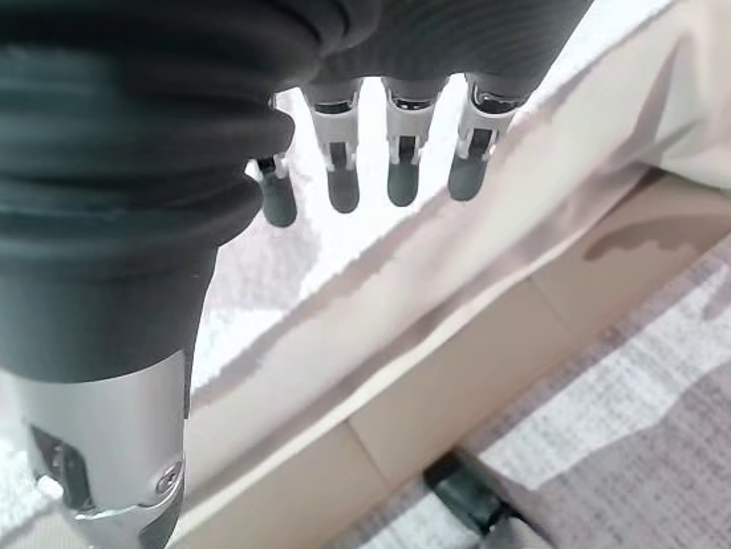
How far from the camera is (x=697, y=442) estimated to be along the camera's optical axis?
21.94 inches

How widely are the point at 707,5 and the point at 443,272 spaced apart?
0.292 meters

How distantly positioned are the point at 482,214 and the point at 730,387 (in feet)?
1.756

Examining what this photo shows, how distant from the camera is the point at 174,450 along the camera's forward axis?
0.078m

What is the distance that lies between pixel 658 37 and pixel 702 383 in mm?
503

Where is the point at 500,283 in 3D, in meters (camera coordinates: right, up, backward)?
(0.133, -0.009, -0.411)

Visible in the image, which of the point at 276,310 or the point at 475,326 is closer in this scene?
the point at 276,310

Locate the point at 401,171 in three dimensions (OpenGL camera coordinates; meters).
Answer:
(0.014, 0.039, -0.160)

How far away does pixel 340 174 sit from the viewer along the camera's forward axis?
16.2cm

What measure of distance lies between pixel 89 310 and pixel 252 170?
0.316 feet

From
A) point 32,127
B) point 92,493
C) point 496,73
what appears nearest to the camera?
point 32,127

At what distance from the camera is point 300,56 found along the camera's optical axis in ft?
0.205

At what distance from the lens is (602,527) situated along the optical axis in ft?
1.768

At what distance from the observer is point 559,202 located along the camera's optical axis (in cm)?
36.2

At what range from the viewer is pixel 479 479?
22.53 inches

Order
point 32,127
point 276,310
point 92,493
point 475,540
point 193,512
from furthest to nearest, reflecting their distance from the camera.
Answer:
point 475,540, point 193,512, point 276,310, point 92,493, point 32,127

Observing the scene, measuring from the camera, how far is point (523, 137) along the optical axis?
29.9 centimetres

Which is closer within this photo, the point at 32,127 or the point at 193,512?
the point at 32,127

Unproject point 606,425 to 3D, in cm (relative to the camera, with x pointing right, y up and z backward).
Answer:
(33.6, -21.0, -58.4)

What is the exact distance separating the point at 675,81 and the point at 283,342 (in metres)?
0.382

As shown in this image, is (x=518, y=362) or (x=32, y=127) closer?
(x=32, y=127)

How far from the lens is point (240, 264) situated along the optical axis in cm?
26.3

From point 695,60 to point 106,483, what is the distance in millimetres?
473
